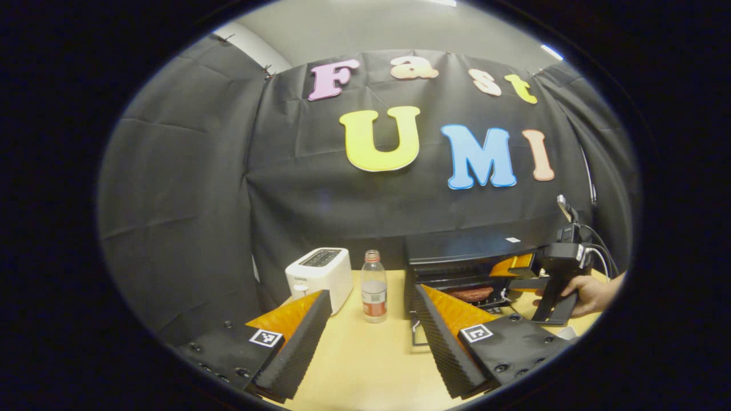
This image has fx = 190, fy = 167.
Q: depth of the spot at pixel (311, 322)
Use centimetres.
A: approximately 8.8 centimeters
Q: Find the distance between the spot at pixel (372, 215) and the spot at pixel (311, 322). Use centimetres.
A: approximately 67.5 centimeters
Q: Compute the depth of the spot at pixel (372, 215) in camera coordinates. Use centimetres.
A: approximately 75.8 centimeters
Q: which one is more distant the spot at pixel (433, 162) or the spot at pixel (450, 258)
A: the spot at pixel (433, 162)
